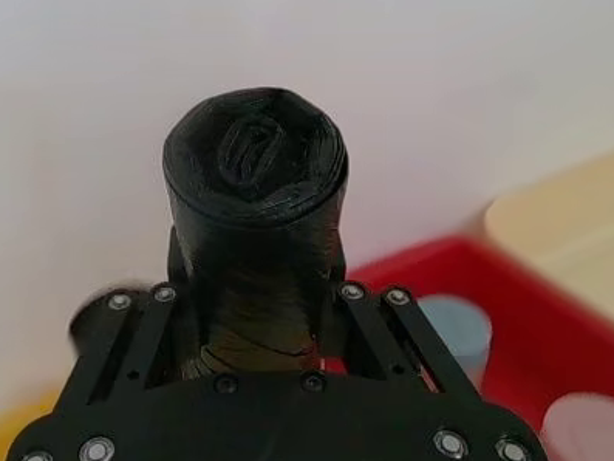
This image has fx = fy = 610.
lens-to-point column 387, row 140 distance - 41.4cm
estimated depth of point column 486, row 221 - 47.0cm
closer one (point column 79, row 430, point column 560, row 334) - point column 79, row 430
